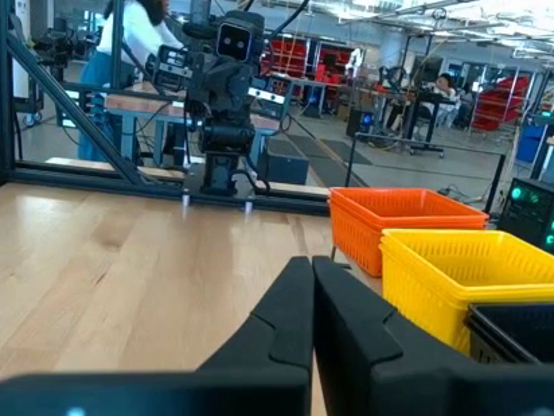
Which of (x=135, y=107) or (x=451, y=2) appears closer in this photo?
(x=135, y=107)

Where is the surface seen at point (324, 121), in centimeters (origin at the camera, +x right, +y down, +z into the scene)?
(54.9, -99.3, 500.1)

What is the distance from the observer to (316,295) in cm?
8.4

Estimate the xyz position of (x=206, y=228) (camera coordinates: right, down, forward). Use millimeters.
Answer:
(-108, 31, 662)

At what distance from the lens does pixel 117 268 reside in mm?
504

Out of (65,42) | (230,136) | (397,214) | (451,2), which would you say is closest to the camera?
(397,214)

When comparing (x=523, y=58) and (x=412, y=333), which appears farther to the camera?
(x=523, y=58)

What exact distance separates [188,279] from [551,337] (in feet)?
1.18

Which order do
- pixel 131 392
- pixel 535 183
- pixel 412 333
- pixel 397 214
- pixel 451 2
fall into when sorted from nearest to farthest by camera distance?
pixel 131 392, pixel 412 333, pixel 397 214, pixel 535 183, pixel 451 2

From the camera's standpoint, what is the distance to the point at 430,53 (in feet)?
15.65

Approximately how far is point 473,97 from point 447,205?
15.535 feet

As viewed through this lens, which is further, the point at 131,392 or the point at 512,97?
the point at 512,97

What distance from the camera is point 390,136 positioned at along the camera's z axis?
4.79 m

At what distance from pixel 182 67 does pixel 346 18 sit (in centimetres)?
458.1

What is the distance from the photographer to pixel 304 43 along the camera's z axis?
15.502 ft

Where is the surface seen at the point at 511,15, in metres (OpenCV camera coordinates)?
(2.533, -2.077, 4.642)

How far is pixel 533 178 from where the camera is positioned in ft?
12.04

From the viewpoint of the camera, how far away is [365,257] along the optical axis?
1.584ft

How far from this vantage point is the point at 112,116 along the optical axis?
2.17 m

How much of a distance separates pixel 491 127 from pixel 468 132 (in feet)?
0.84

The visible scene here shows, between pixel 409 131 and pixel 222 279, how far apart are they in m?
4.57

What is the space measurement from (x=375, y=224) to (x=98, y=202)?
46.3 cm

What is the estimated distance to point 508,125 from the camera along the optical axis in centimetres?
475.1
